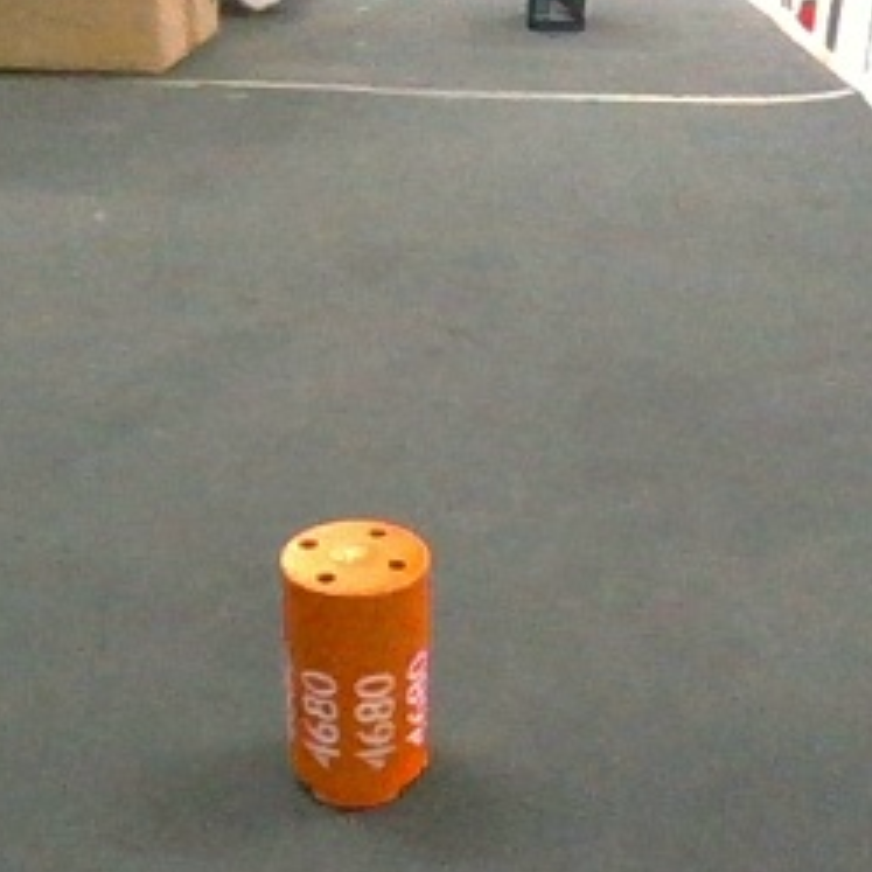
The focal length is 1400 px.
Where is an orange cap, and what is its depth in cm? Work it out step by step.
Location: (355, 576)
Edges: (355, 520), (355, 807)
Apparent size = 807 - 520 = 287 px
Physical size ≈ 8.8 cm
Distance = focal length × physical size / apparent size = 1400 × 8.8 / 287 = 42.9 cm
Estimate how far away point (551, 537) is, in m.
0.587
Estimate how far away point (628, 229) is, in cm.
98.6
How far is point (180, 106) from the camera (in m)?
1.332
